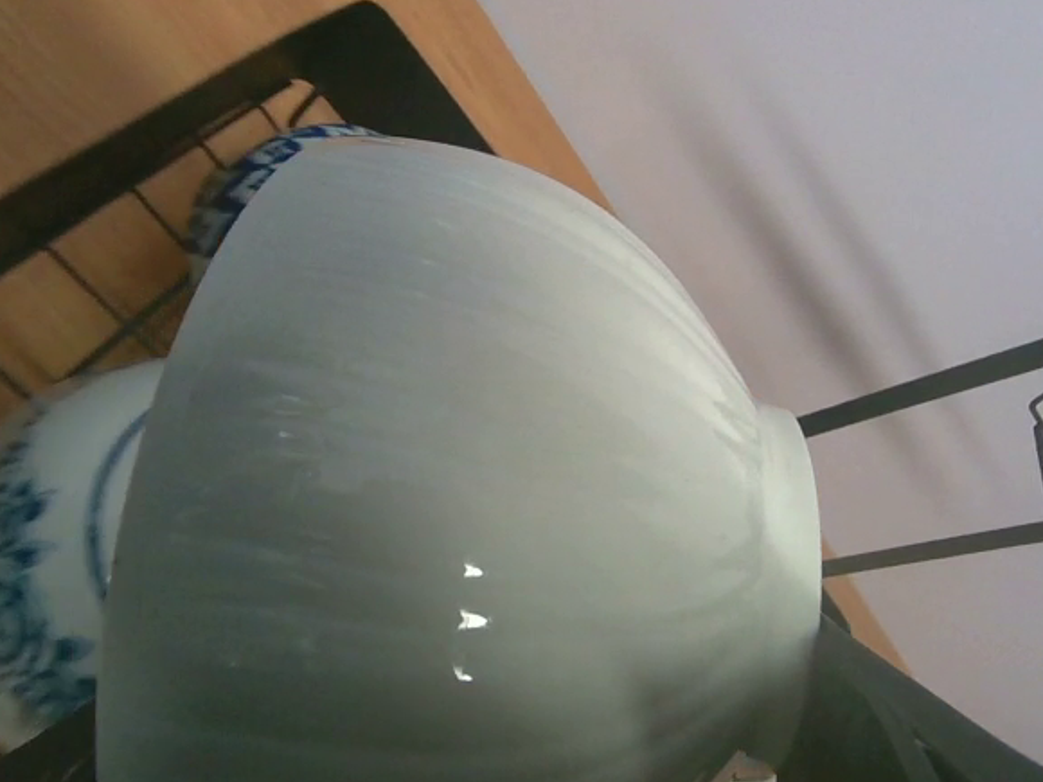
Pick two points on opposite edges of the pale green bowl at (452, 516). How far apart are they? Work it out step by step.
Real span ≈ 7.9 cm
Opposite edges: (130, 488), (815, 488)
Span in the image = 815 - 130 = 685 px
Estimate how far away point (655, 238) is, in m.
0.504
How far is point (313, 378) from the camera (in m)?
0.067
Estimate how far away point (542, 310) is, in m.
0.075
